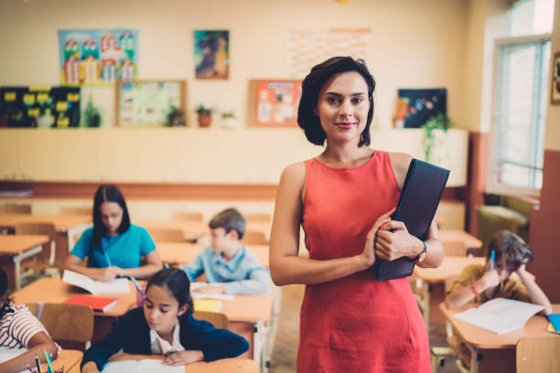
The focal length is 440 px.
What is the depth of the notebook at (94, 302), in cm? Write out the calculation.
Edge pixels: (66, 300), (114, 305)
Real size ≈ 28.1 cm
Apparent size = √((114 - 66)² + (305 - 300)²) = 48 px
Depth = focal length · real size / apparent size = 440 · 28.1 / 48 = 257.6 cm
